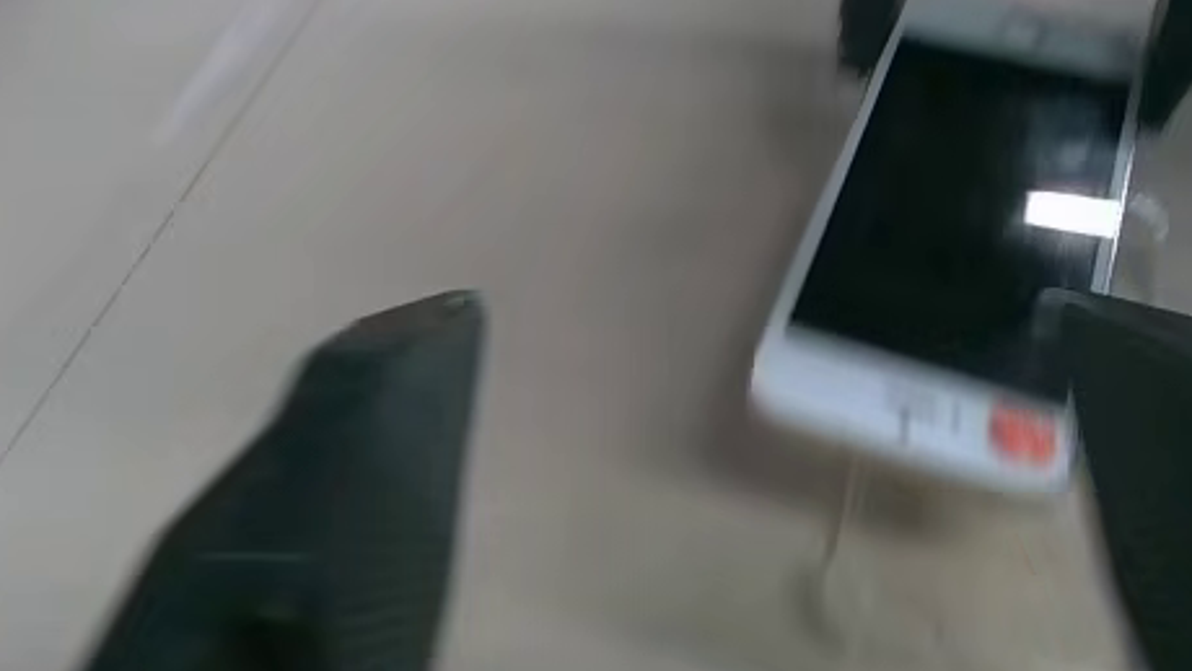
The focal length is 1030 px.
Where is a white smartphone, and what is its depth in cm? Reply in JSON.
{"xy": [973, 195], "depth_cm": 20.6}
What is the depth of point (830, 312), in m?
0.189
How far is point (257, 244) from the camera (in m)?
0.252
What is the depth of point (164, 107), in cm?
29.4
